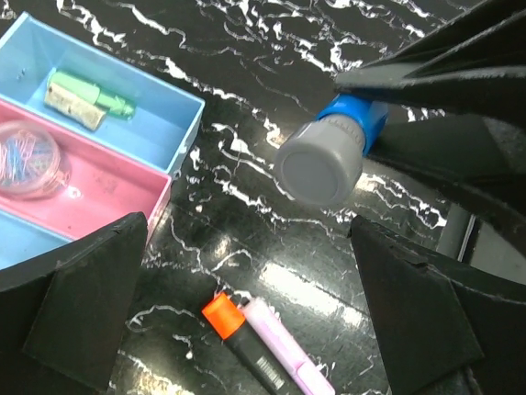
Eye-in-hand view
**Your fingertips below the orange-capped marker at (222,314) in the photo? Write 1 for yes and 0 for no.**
0

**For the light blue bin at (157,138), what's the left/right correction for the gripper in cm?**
Left 9.8 cm

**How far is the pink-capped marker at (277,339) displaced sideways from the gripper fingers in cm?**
Right 2.4 cm

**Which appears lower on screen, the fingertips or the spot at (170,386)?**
The spot at (170,386)

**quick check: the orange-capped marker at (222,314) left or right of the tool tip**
Left

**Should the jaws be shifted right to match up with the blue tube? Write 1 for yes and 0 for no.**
1

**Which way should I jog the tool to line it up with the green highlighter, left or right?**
Left

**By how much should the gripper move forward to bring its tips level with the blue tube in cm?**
4.2 cm

